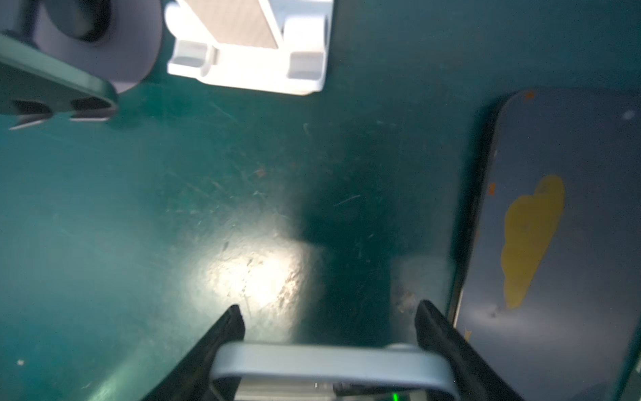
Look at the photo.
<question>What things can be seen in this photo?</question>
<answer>A scuffed surface, a flat panel with rounded corners, a white plastic-looking piece, a clip-like object, a round object with a dark knob, and a pale-rimmed object by the gripper's fingers.</answer>
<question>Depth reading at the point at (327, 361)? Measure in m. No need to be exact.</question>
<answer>It's about 0.07 m away.</answer>
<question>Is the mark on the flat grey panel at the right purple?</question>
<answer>No, the large mark is yellow.</answer>
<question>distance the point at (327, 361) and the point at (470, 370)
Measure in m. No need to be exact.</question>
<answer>I get 0.04 m.</answer>
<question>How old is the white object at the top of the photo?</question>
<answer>The photo can't show its age.</answer>
